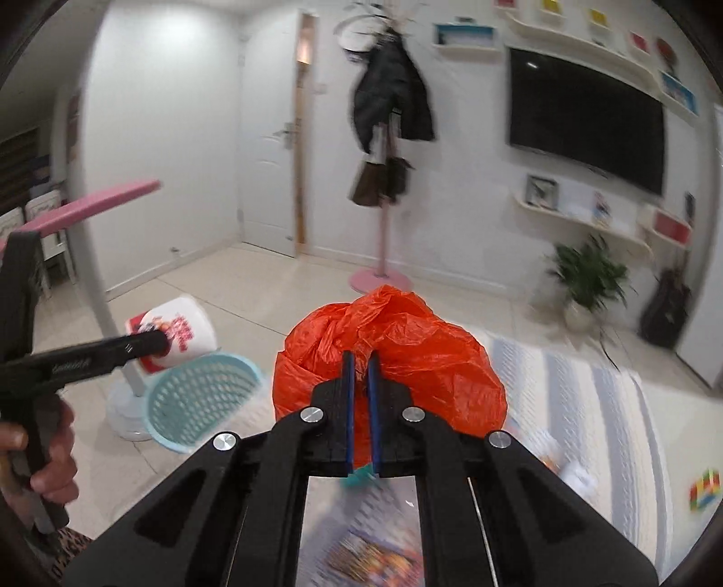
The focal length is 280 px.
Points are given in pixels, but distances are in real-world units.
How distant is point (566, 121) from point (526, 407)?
147.9 centimetres

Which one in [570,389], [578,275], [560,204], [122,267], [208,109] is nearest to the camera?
[570,389]

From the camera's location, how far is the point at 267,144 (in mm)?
1815

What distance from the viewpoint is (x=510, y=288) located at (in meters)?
1.536

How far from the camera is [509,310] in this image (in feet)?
4.763

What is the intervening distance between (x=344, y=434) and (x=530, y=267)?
5.573 feet

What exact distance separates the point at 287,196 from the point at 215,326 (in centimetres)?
112.1

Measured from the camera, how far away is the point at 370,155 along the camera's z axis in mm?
1400

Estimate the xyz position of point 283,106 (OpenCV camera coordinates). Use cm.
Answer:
(-55.9, -133.4, 160.5)

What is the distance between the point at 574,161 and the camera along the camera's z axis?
1035mm

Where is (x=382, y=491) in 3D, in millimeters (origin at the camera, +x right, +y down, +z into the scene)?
(23, 224, 256)

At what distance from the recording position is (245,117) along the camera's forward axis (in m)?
1.850

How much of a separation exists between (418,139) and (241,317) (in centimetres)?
130.3

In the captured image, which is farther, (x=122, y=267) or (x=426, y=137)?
(x=122, y=267)

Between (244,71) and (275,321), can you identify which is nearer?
(275,321)

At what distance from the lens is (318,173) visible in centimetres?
181.3

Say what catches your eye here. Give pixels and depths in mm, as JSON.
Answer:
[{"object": "orange plastic bag", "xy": [407, 352], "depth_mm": 124}, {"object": "striped rug", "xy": [587, 406], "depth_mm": 332}]

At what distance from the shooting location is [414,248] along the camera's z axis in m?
1.733
